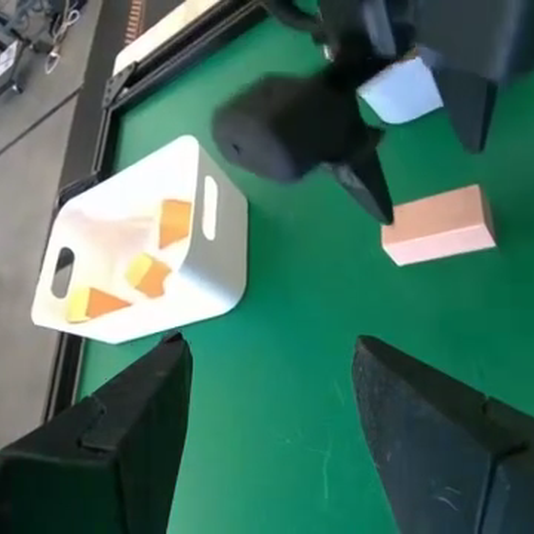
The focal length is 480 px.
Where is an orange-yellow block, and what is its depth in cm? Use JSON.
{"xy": [147, 272], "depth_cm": 46.6}
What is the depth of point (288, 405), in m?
0.341
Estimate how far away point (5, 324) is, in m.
2.695
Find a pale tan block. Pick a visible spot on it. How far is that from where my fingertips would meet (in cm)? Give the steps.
Where the fingertips would meet: at (274, 355), depth ≈ 11.0 cm
Pale tan block: at (441, 229), depth ≈ 28.9 cm
Forward = object depth − fingertip depth = 28.9 − 11.0 = 17.9 cm
Right of the fingertips ≈ 11.8 cm
Down from the fingertips ≈ -4.5 cm
Distance = √(forward² + right² + down²) = √(17.9² + 11.8² + (-4.5)²) = 21.9 cm
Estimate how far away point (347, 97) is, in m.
0.206
